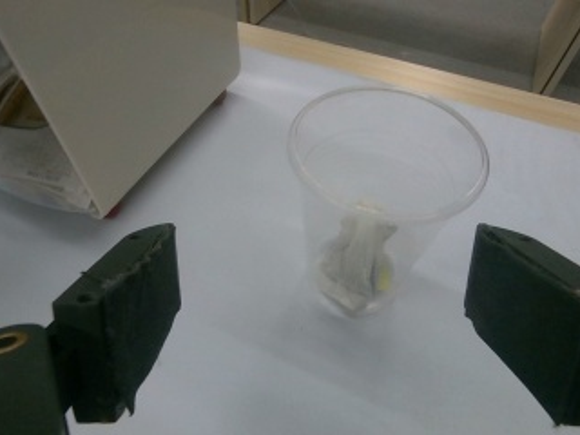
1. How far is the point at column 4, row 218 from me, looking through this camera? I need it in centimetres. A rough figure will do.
23 centimetres
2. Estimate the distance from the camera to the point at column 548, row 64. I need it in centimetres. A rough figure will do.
132 centimetres
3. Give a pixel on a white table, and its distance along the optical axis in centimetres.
column 283, row 372, 18 centimetres
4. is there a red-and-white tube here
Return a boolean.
false
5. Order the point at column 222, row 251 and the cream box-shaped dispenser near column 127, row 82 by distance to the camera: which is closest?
the cream box-shaped dispenser near column 127, row 82
